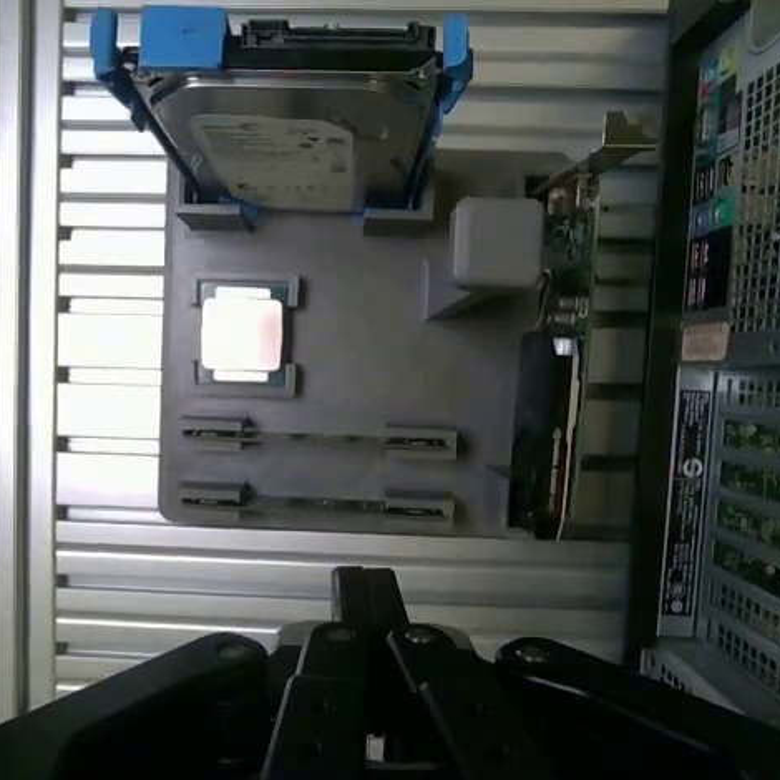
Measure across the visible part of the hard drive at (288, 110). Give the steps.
Actual span ≈ 11.1 cm
Endpoints: (124, 105), (443, 115)
Span in pixels = sqrt((443 - 124)^2 + (115 - 105)^2) = 319 px
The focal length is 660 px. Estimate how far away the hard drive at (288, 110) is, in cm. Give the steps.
Distance from the camera = focal length * actual span / span in pixels = 660 * 11.1 / 319 = 23.0 cm
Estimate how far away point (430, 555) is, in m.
0.361
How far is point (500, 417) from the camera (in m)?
0.348
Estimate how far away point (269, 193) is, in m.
0.316
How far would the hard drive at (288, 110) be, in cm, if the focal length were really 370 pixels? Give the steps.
Distance from the camera = focal length * actual span / span in pixels = 370 * 11.1 / 319 = 12.9 cm
